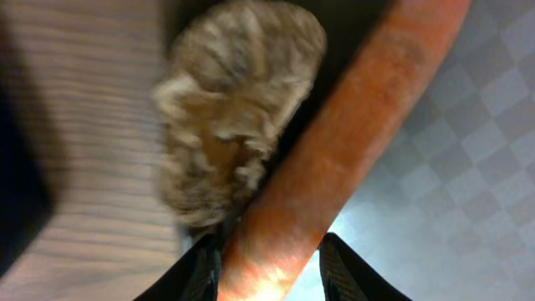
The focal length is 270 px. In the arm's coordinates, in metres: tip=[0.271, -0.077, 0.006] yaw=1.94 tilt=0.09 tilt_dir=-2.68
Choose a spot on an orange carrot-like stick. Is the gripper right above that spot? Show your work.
Orange carrot-like stick: pixel (316, 179)
Going straight down, the gripper lands at: (266, 247)
Gap right in the image ≈ 0.014 m
Gap up in the image ≈ 0.030 m
Image right, in the arm's axes = (cos(yaw), sin(yaw)) = (cos(1.94), sin(1.94)) = (-0.361, 0.933)
Image up, in the arm's axes = (-sin(yaw), cos(yaw)) = (-0.933, -0.361)
Move = gap right × image right + gap up × image up = 0.014 × (-0.361, 0.933) + 0.030 × (-0.933, -0.361) = (-0.033, 0.002) m
Target = tip + move = (0.271, -0.077) + (-0.033, 0.002) = (0.238, -0.075) m
Length of the move = √((-0.033)² + 0.002²) = 0.033 m
Lined up (within 0.02 m)? 0.033 ≥ 0.02, so no
